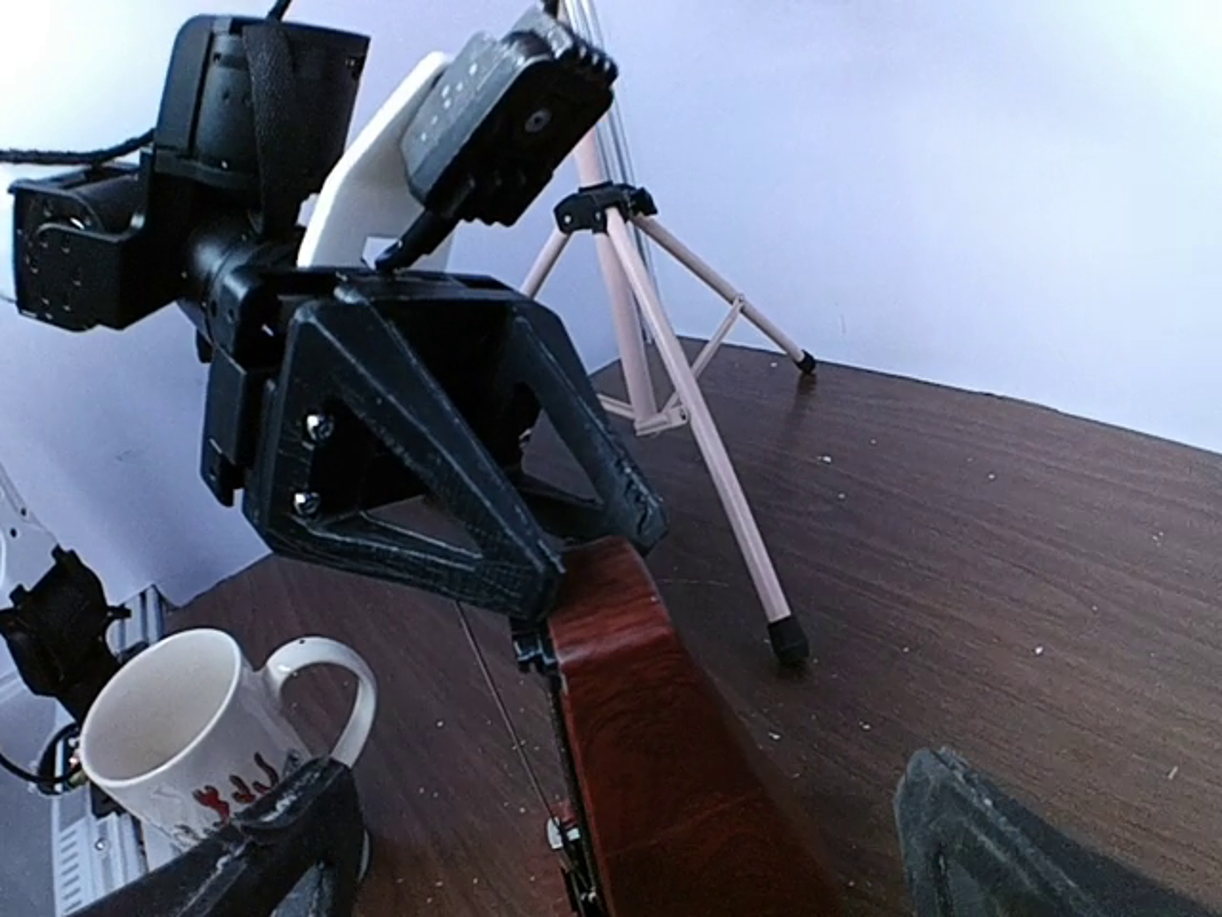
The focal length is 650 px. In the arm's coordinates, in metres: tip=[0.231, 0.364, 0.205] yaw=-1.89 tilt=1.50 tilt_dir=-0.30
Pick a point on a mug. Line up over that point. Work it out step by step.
Mug: pixel (197, 705)
Spot straight below the gripper: below the image
Error right in the image ≈ -0.229 m
Error up in the image ≈ 0.110 m
Image right, in the arm's axes = (cos(yaw), sin(yaw)) = (cos(-1.89), sin(-1.89)) = (-0.314, -0.949)
Image up, in the arm's axes = (-sin(yaw), cos(yaw)) = (0.949, -0.314)
Move = error right × image right + error up × image up = -0.229 × (-0.314, -0.949) + 0.110 × (0.949, -0.314) = (0.176, 0.183) m
New position = tip + move = (0.231, 0.364) + (0.176, 0.183) = (0.407, 0.547) m
Length of the move = √(0.176² + 0.183²) = 0.254 m
Lined up already (within 0.02 m)? 0.254 ≥ 0.02, so no
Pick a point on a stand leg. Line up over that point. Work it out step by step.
Stand leg: pixel (787, 635)
Spot straight below the gripper: below the image
Error right in the image ≈ 0.052 m
Error up in the image ≈ 0.198 m
Image right, in the arm's axes = (cos(yaw), sin(yaw)) = (cos(-1.89), sin(-1.89)) = (-0.314, -0.949)
Image up, in the arm's axes = (-sin(yaw), cos(yaw)) = (0.949, -0.314)
Move = error right × image right + error up × image up = 0.052 × (-0.314, -0.949) + 0.198 × (0.949, -0.314) = (0.172, -0.112) m
New position = tip + move = (0.231, 0.364) + (0.172, -0.112) = (0.403, 0.252) m
Length of the move = √(0.172² + (-0.112)²) = 0.205 m
Lined up already (within 0.02 m)? 0.205 ≥ 0.02, so no
